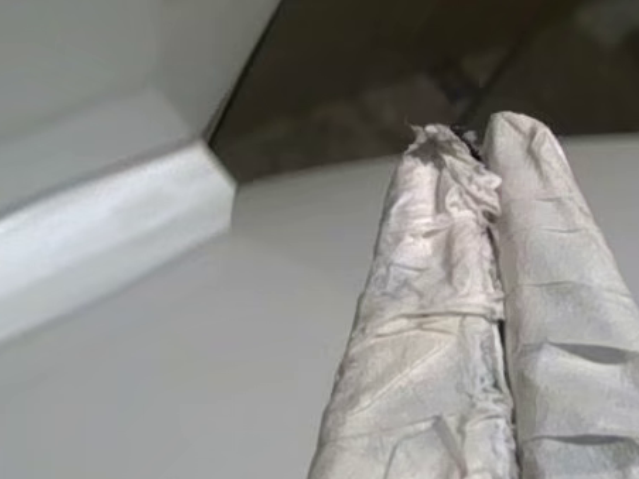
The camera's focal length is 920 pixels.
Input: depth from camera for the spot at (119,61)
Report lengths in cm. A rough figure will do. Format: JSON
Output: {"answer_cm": 50}
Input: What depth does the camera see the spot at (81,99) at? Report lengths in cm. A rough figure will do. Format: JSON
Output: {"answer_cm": 51}
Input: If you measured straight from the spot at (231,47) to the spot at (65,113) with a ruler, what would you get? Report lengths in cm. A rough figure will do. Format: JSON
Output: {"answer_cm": 11}
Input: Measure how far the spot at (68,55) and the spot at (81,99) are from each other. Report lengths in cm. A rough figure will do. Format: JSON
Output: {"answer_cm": 4}
